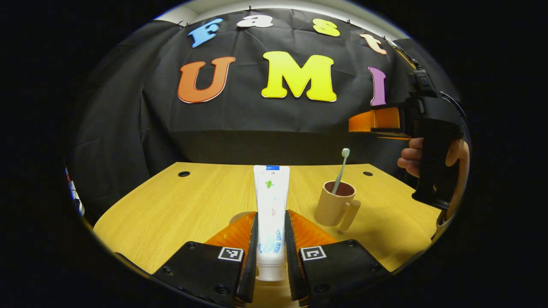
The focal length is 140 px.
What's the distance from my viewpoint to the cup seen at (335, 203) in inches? The depth is 8.6 inches.
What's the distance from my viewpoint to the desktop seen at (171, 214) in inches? 9.3 inches from the camera.
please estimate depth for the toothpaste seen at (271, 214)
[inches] Depth: 5.0 inches.
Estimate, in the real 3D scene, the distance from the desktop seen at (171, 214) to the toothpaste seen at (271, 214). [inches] Somewhere around 11.1 inches.
